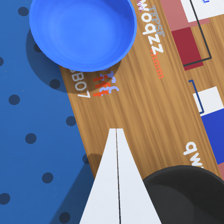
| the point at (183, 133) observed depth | 17.1 cm. |
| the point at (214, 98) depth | 18.0 cm. |
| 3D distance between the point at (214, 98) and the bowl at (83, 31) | 20.3 cm. |
